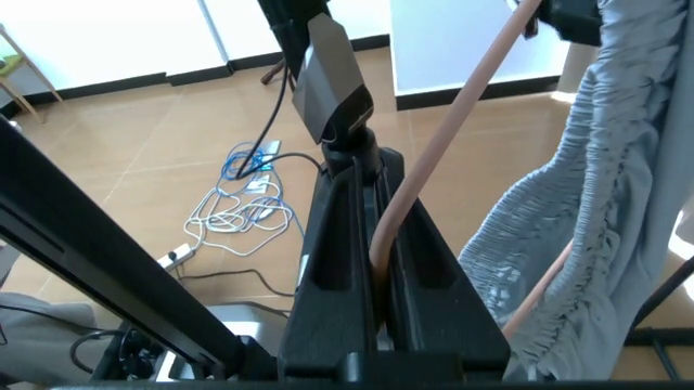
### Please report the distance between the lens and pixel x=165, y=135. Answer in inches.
90.8 in or so.

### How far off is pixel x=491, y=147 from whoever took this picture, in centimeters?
Maybe 162.8 cm.

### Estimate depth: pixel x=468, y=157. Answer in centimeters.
I'd estimate 162.3 cm.

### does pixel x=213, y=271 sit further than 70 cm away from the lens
yes

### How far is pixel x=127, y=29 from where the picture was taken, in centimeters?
It's roughly 263.3 cm from the lens.

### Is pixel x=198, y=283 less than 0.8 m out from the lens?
no

